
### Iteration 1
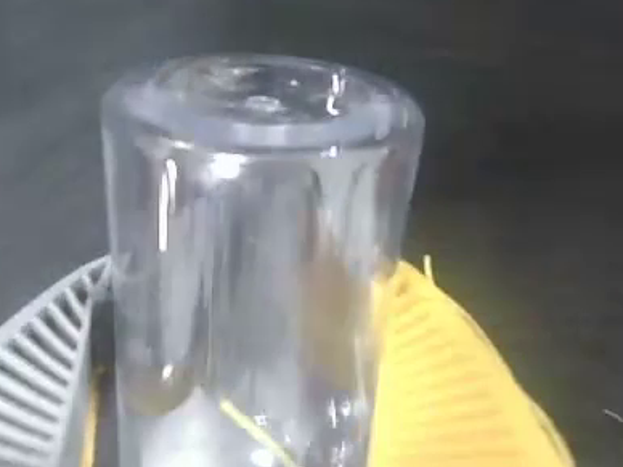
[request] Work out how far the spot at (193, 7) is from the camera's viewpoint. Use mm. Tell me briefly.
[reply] 121 millimetres from the camera.

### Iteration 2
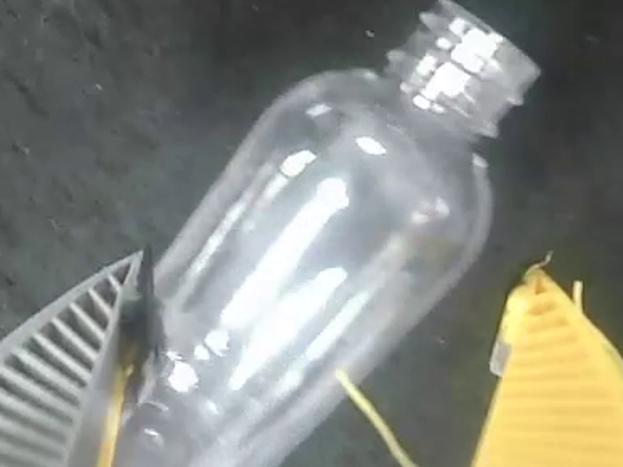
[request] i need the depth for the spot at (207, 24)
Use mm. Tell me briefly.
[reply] It's roughly 160 millimetres from the lens.
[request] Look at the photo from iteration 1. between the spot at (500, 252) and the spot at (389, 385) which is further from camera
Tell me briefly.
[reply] I think the spot at (500, 252).
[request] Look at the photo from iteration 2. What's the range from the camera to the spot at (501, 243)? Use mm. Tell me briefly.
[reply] Approximately 173 millimetres.
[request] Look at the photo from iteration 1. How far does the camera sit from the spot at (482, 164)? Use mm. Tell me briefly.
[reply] Approximately 138 millimetres.
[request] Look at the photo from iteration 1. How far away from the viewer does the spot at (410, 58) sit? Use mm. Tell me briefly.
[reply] Somewhere near 129 millimetres.
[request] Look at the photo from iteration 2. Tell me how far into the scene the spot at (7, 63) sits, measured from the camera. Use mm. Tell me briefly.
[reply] Roughly 169 millimetres from the viewpoint.
